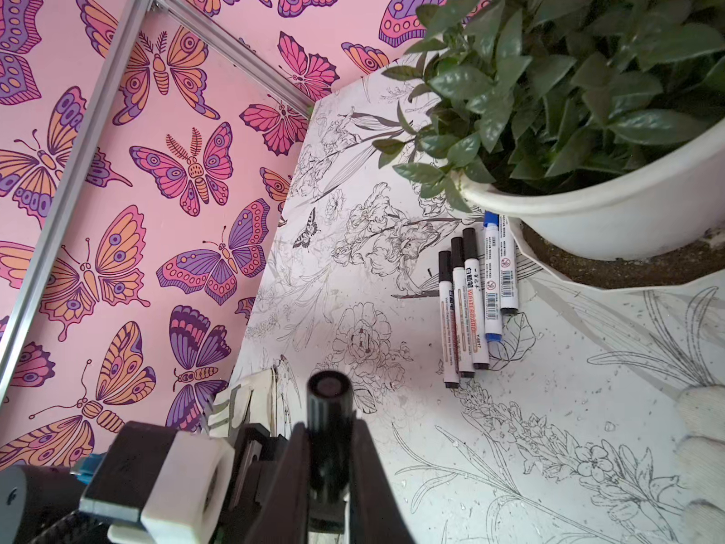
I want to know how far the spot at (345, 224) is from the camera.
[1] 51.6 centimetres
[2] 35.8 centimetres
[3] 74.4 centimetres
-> [1] 51.6 centimetres
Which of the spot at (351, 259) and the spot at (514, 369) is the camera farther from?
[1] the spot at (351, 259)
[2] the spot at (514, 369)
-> [1] the spot at (351, 259)
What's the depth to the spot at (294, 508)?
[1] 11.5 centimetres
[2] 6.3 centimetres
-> [2] 6.3 centimetres
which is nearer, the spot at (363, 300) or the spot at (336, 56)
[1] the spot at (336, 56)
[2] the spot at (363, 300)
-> [2] the spot at (363, 300)
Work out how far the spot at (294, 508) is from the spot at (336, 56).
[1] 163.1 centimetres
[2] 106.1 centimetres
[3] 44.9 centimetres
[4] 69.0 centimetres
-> [4] 69.0 centimetres
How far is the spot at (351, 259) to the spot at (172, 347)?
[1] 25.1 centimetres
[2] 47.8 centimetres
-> [2] 47.8 centimetres
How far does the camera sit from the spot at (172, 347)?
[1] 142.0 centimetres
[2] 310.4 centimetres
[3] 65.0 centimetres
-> [3] 65.0 centimetres
